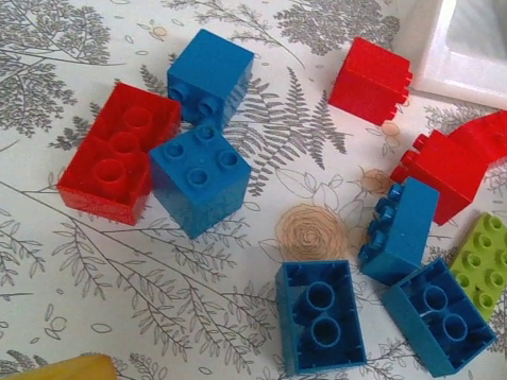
How wide is the blue lego located at (399,229) where the fingers would close on it? (in centimeters) Answer in JSON.

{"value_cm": 2.9}

Estimate the actual length of the blue lego located at (399,229). (in centimeters) Answer in JSON.

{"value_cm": 5.6}

Checking: how far is the blue brick located at (445,330) from the blue lego located at (399,229)? (in centimeters) Answer in JSON.

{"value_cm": 5.2}

